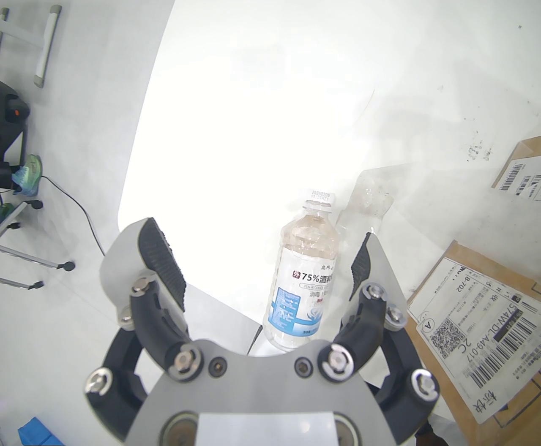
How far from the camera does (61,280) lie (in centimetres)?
130.8

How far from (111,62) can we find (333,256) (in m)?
1.395

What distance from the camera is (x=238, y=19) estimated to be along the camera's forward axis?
0.226 m

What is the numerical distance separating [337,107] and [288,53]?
8.4 centimetres

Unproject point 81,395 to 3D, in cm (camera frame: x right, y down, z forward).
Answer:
(-155.6, 146.1, 153.9)

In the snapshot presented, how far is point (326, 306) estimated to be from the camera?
0.876 ft

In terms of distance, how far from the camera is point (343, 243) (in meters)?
0.247

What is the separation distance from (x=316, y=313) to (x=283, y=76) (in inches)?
10.53

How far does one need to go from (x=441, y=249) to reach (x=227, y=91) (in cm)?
31.8

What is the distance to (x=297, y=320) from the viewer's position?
210mm

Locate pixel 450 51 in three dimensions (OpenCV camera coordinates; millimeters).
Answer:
(193, -179, 183)

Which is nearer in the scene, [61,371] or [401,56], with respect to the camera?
[401,56]

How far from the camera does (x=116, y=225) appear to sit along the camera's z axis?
109.5 cm

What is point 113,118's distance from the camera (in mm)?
984

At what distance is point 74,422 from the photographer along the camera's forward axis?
168.3cm

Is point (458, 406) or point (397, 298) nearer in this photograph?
point (397, 298)

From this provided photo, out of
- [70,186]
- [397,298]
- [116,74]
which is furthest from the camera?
[70,186]

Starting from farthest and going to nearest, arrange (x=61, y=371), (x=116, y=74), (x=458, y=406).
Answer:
(x=61, y=371) > (x=116, y=74) > (x=458, y=406)

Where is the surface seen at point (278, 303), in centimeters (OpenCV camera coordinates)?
(1.6, 8.5, 21.6)

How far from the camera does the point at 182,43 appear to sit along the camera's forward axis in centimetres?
24.8

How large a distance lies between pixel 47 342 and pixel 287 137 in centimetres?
246.9

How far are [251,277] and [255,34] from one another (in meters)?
0.304

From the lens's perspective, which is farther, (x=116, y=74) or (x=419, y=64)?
(x=116, y=74)
